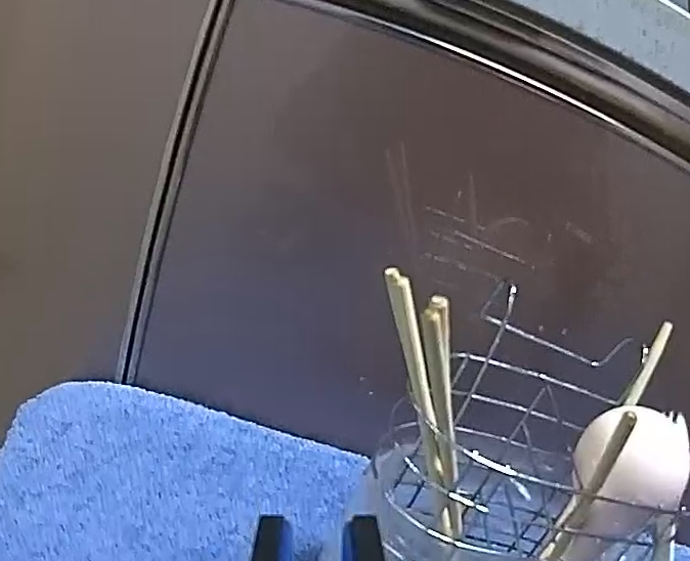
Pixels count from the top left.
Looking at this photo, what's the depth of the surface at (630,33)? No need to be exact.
0.30m
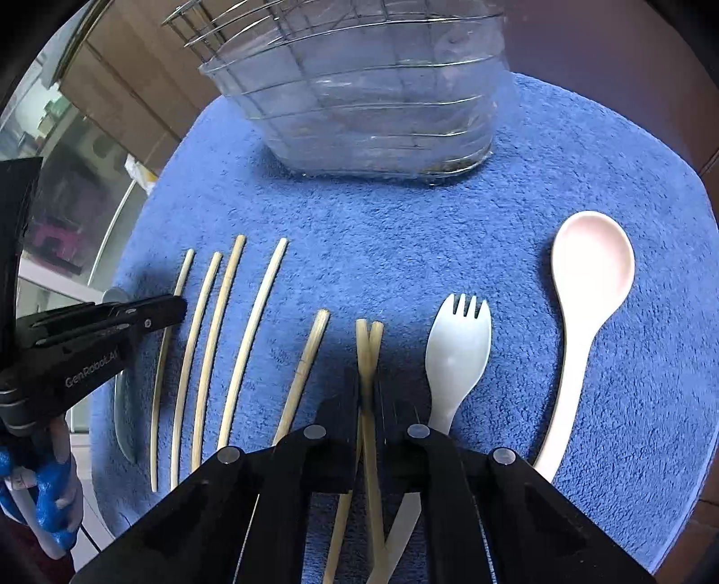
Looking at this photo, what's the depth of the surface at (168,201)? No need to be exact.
0.32m
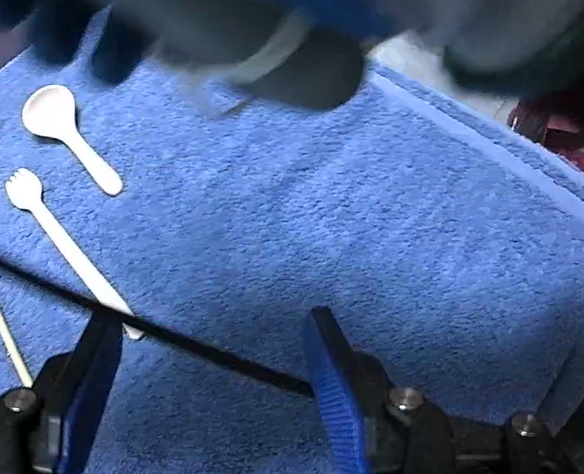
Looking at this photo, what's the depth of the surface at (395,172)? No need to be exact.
0.27m
